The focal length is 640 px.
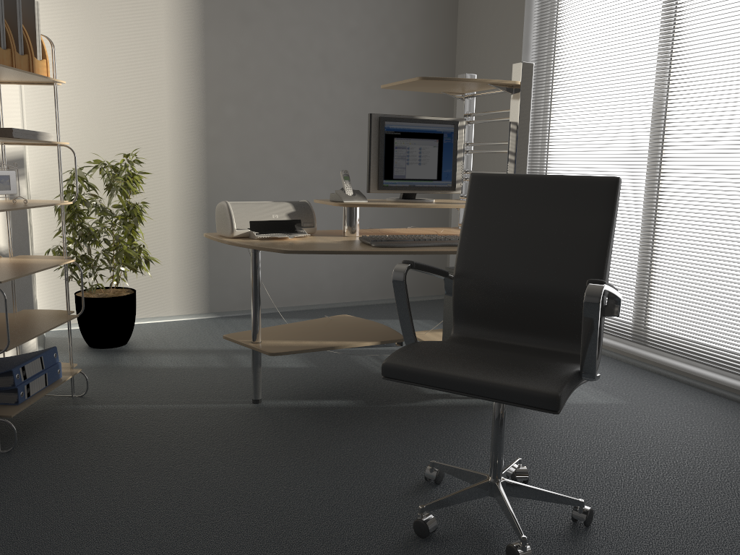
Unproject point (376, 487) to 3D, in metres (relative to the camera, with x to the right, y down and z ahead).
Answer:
(0.02, 0.70, 2.15)

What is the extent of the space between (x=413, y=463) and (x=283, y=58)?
3.10 metres

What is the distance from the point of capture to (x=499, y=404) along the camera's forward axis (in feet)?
6.28

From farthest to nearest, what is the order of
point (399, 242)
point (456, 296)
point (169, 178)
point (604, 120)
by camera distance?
point (169, 178) > point (604, 120) > point (399, 242) > point (456, 296)

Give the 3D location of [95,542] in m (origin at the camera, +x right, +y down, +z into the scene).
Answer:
(-0.77, 0.74, 1.80)

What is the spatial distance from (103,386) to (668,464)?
2.47m

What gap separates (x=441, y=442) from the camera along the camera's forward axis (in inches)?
98.8

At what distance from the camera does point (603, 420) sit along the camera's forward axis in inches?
109

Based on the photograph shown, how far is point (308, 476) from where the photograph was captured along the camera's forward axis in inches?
87.0

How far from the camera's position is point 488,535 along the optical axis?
6.16ft

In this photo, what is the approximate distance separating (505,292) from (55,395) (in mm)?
2106

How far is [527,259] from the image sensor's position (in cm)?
203

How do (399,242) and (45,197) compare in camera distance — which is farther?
(45,197)

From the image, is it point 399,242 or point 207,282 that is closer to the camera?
point 399,242

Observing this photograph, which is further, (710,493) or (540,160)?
(540,160)

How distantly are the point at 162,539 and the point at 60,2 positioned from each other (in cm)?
330

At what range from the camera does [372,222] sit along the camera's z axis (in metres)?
4.91

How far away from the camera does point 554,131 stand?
4330 mm

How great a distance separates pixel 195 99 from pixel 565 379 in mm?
3378

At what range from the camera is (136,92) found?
403 centimetres

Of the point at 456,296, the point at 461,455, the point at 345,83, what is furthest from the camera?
the point at 345,83

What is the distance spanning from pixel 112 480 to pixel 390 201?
1745 millimetres

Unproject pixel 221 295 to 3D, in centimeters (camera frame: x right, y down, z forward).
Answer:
(-104, 12, 448)
